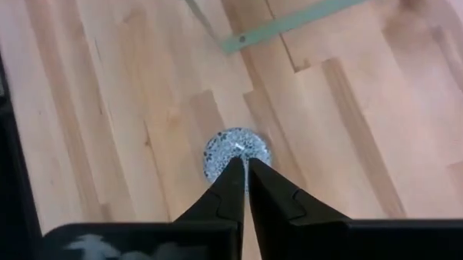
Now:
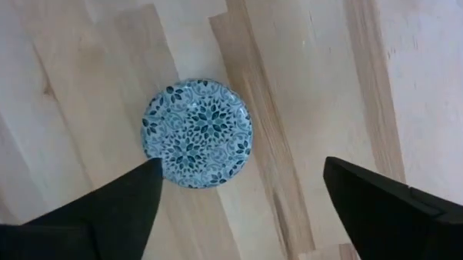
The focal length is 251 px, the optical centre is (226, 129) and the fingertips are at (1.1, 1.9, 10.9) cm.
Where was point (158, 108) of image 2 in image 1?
[213, 144]
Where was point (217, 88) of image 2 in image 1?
[246, 132]
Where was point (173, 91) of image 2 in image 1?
[221, 134]
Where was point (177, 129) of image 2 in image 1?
[224, 157]
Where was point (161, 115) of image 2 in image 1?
[215, 149]
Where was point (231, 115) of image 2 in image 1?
[255, 147]
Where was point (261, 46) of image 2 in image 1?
[276, 108]
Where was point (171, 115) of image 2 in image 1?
[220, 148]
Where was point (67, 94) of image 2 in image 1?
[158, 144]
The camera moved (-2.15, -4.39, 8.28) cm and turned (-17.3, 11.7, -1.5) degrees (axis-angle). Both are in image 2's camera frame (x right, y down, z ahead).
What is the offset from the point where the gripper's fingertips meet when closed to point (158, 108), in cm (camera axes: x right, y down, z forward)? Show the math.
Match in image 1: (213, 144)
Lens distortion: small
Corrected for the turn = (213, 144) rotated by (17.3, -11.7, 1.5) degrees = (159, 65)
Disparity in y = 65 - 108 = -43 px
Pixels from centre = 65 - 129 = -64 px
Depth = (focal length * move down - pixels from centre * move ahead) / disparity = (251 * (-4.39) - (-64) * 8.28) / (-43) = (-1101.89 - (-529.92)) / (-43) = -571.97 / (-43) = 13.3 cm
Right of the camera = (x - centre x) * depth / focal length = (158 - 226) * 13.3 / 251 = -3.6 cm
Down from the camera = (y - centre y) * depth / focal length = (108 - 129) * 13.3 / 251 = -1.1 cm
Offset = (right, down, depth) - fingertips = (-3.6, -1.1, 13.3) - (1.1, 1.9, 10.9) = (-4.7, -3.0, 2.4) cm
Between the fingers? no
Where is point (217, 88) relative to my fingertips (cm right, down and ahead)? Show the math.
Match in image 1: (246, 132)
Lens distortion: small
Corrected for the turn = (246, 132) rotated by (17.3, -11.7, 1.5) degrees = (195, 54)
Disparity in y = 54 - 88 = -34 px
Pixels from centre = 54 - 129 = -75 px
Depth = (focal length * move down - pixels from centre * move ahead) / disparity = (251 * (-4.39) - (-75) * 8.28) / (-34) = (-1101.89 - (-621)) / (-34) = -480.89 / (-34) = 14.1 cm
Right of the camera = (x - centre x) * depth / focal length = (217 - 226) * 14.1 / 251 = -0.5 cm
Down from the camera = (y - centre y) * depth / focal length = (88 - 129) * 14.1 / 251 = -2.3 cm
Offset = (right, down, depth) - fingertips = (-0.5, -2.3, 14.1) - (1.1, 1.9, 10.9) = (-1.6, -4.2, 3.2) cm
Between the fingers? no
